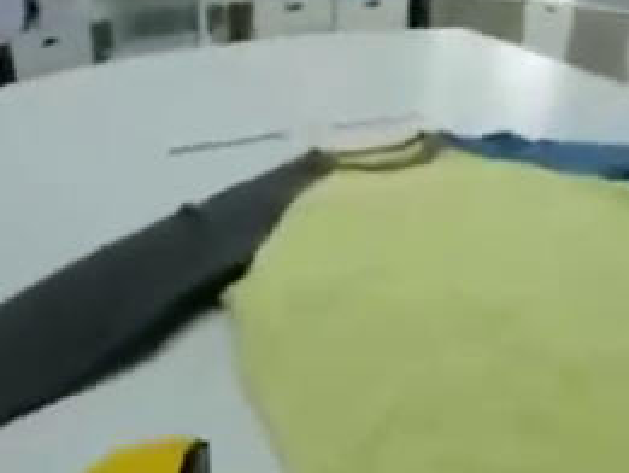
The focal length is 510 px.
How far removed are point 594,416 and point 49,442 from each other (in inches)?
10.39

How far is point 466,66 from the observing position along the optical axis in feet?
2.644

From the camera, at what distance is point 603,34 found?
3.568 meters

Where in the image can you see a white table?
(10,179)

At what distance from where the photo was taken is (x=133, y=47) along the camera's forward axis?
2133mm

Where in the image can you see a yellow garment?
(516, 351)

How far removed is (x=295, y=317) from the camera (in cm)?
28.0

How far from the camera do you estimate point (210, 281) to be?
309 mm

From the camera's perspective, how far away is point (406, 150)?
46.8 centimetres

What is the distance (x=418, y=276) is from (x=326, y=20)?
2306 millimetres

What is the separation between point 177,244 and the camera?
35.0 cm

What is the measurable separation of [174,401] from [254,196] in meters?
0.202

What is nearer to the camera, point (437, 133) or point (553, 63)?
point (437, 133)

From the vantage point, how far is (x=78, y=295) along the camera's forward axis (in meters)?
0.307

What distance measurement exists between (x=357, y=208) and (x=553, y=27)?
120.83 inches

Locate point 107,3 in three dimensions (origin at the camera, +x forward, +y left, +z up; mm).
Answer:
(2038, 1016, 1010)

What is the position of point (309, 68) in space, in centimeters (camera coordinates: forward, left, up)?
(80.4, 1.7, 26.8)

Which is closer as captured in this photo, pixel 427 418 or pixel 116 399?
pixel 427 418
